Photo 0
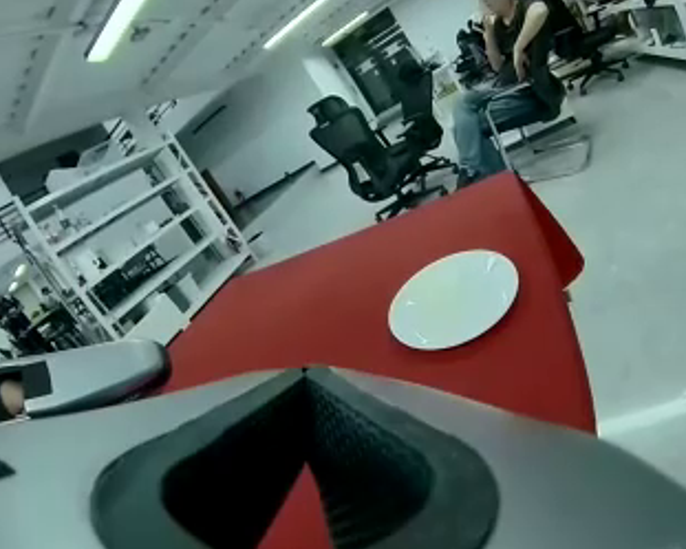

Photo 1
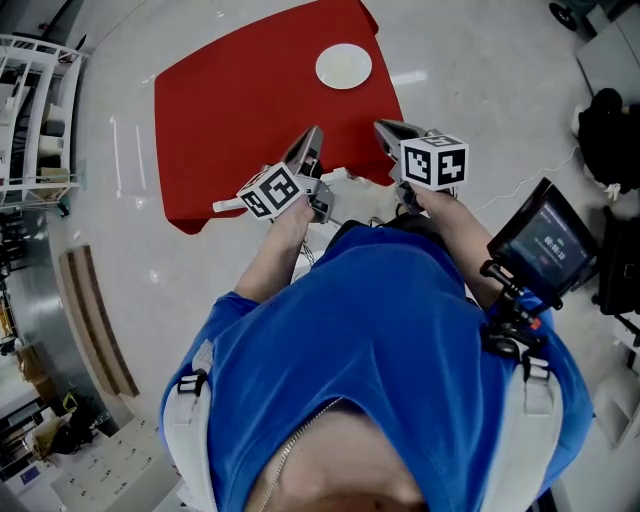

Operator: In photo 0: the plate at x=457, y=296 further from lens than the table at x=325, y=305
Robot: No.
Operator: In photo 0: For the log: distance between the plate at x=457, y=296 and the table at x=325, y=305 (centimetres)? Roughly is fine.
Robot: 20
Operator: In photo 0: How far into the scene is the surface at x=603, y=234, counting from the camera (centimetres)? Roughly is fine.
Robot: 114
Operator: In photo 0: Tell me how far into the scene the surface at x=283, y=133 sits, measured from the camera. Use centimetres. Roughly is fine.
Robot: 414
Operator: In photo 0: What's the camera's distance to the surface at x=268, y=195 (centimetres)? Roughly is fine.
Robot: 457
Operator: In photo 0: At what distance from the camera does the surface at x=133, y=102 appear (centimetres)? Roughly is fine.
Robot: 305
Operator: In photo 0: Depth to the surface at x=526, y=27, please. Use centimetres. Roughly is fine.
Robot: 115
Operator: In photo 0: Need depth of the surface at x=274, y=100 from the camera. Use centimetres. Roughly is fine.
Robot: 396
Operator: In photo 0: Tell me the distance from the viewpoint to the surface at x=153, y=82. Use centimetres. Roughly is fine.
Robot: 307
